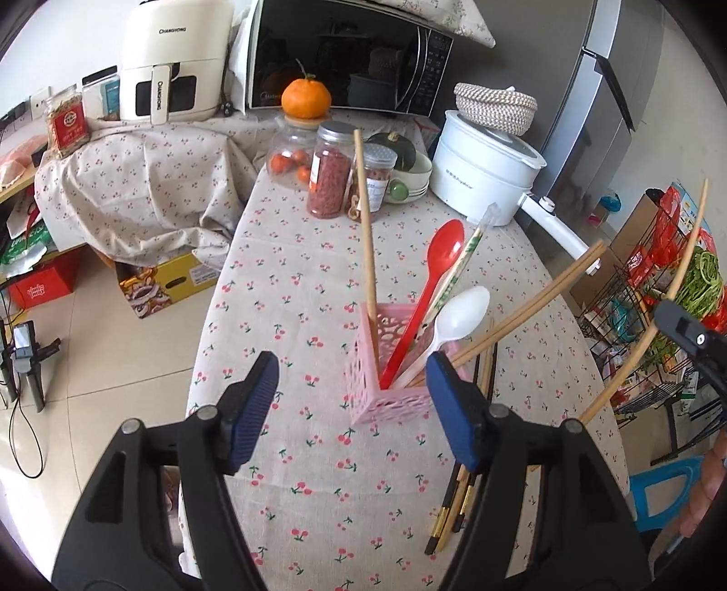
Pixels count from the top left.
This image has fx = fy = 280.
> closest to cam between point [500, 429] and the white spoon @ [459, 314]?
Point [500, 429].
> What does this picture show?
A gripper reaches over a table with a cherry-patterned cloth, where a pink holder contains spoons and chopsticks, with jars and kitchen appliances behind it.
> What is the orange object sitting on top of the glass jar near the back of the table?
It is a small orange pumpkin.
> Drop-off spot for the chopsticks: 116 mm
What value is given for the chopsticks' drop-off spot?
The drop-off spot is given as 116 mm.
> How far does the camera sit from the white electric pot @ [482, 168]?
Approx. 0.431 m.
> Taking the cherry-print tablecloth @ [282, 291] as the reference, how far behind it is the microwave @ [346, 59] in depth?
Approx. 0.093 m.
